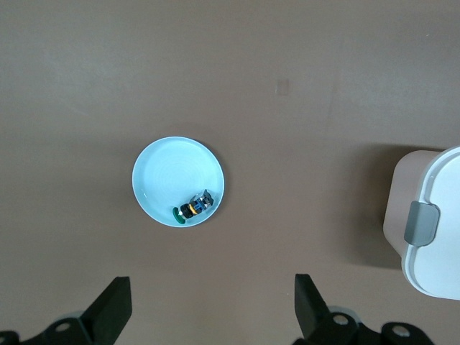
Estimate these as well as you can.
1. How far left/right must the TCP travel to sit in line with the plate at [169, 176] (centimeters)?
left by 11.6 centimeters
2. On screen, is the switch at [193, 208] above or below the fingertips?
above
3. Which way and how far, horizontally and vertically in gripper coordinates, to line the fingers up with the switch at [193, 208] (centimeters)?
left by 6.5 centimeters, down by 3.5 centimeters
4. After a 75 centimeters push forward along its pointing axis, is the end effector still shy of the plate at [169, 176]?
no
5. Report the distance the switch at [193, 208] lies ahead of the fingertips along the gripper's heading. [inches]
~14.7 inches
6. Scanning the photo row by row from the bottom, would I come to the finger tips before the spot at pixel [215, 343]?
no
